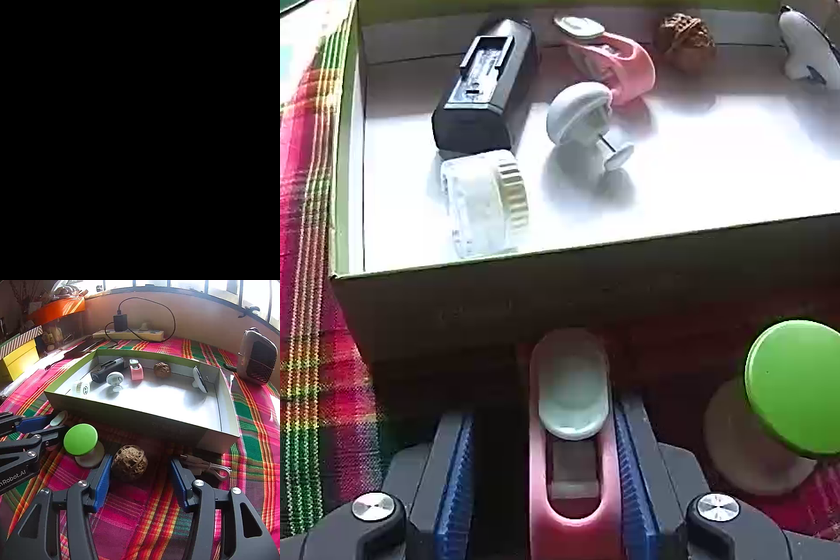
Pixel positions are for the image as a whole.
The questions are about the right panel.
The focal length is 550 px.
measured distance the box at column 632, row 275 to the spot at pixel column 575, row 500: 54 millimeters
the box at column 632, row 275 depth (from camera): 129 millimeters
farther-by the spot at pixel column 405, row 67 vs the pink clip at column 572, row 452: 107 millimeters
